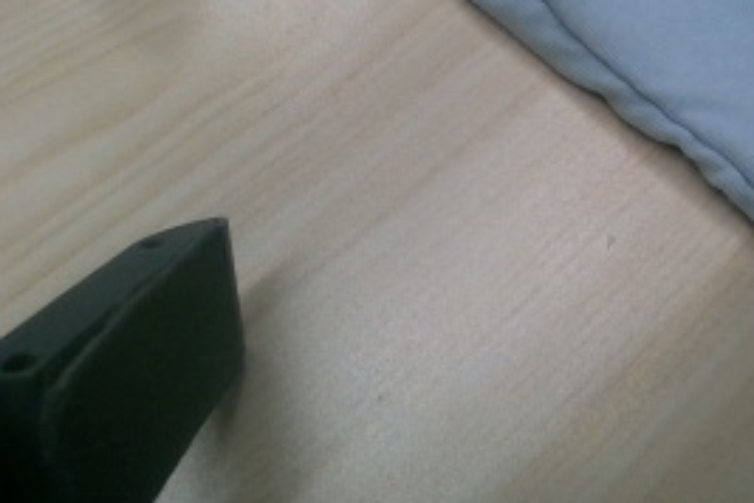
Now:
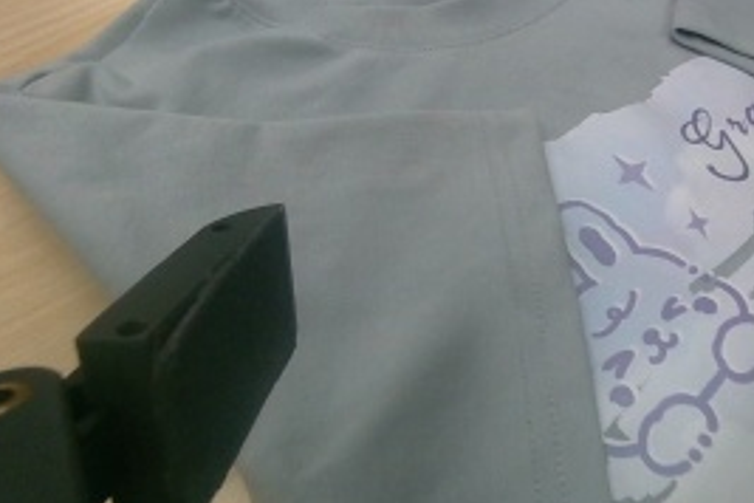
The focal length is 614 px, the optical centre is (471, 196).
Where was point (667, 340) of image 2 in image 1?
out of view
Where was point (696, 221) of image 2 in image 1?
out of view
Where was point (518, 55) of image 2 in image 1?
out of view
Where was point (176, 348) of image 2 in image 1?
on the gripper
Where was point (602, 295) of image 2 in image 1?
out of view
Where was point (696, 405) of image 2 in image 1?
out of view
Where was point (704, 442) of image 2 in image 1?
out of view
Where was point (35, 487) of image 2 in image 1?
on the gripper
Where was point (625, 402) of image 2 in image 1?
out of view
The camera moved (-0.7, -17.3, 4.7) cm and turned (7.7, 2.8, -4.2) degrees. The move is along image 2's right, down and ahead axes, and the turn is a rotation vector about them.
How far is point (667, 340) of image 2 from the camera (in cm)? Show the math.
Match in image 1: out of view, so can't triangulate
Estimated depth ≈ 16.2 cm
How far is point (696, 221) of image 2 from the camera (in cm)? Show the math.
Match in image 1: out of view, so can't triangulate
Estimated depth ≈ 18.4 cm
